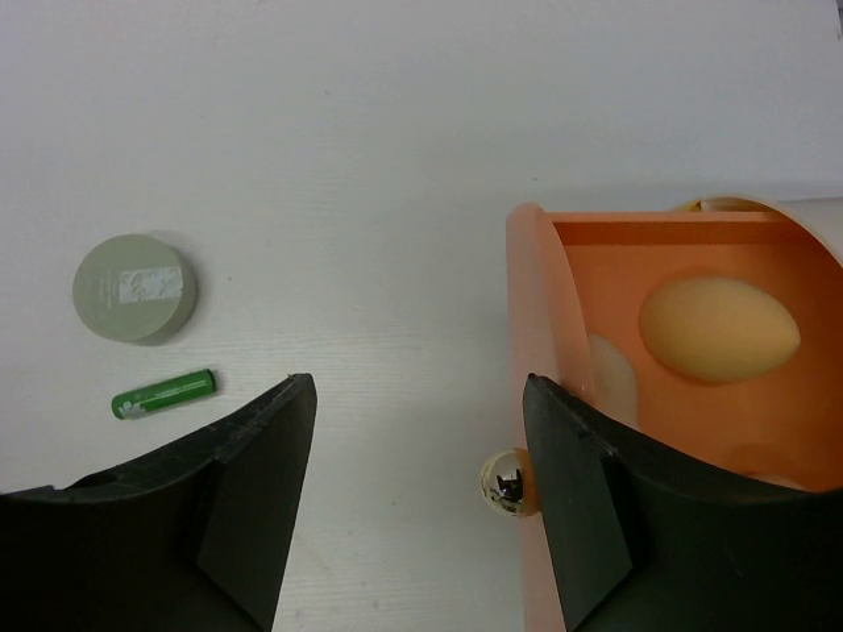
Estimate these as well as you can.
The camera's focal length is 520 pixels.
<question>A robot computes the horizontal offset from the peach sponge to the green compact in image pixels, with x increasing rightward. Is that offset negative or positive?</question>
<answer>negative</answer>
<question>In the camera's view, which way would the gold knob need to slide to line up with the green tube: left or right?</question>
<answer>left</answer>
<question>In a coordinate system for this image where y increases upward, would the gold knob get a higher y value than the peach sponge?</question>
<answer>no</answer>
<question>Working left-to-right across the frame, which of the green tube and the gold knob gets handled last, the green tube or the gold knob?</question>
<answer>the gold knob</answer>
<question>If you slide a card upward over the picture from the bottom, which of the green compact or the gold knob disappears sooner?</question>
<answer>the gold knob</answer>
